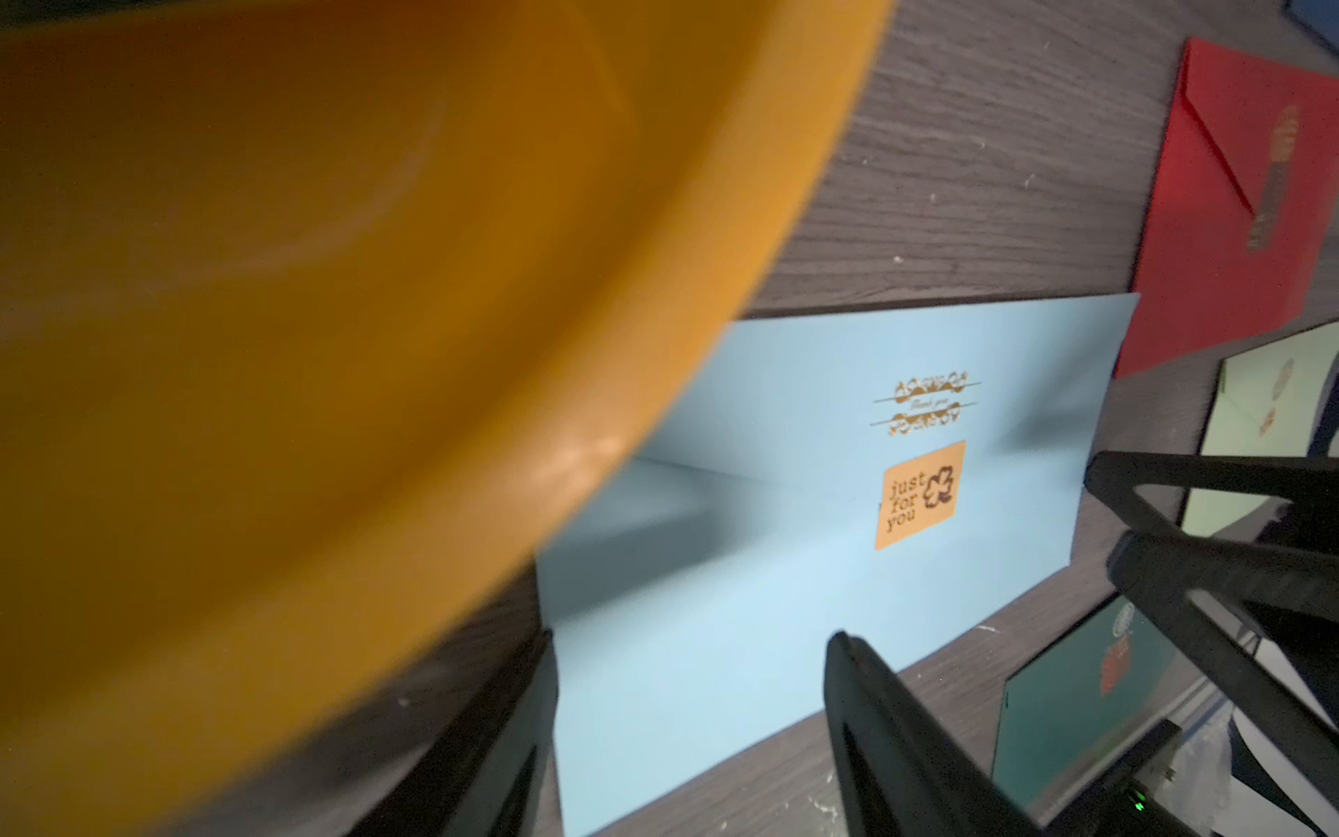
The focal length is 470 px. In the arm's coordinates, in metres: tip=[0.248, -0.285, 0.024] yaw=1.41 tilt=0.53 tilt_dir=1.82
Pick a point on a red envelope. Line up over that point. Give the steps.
Red envelope: pixel (1220, 303)
Spot straight below the gripper: (654, 631)
Offset right in the image ≈ 0.279 m
Offset up in the image ≈ 0.057 m
Image right, in the arm's axes = (cos(yaw), sin(yaw)) = (cos(1.41), sin(1.41)) = (0.160, 0.987)
Image up, in the arm's axes = (-sin(yaw), cos(yaw)) = (-0.987, 0.160)
Move = offset right × image right + offset up × image up = 0.279 × (0.160, 0.987) + 0.057 × (-0.987, 0.160) = (-0.012, 0.284) m
New position = tip + move = (0.248, -0.285) + (-0.012, 0.284) = (0.236, -0.001) m
Length of the move = √((-0.012)² + 0.284²) = 0.284 m
Lined up already (within 0.02 m)? 0.284 ≥ 0.02, so no
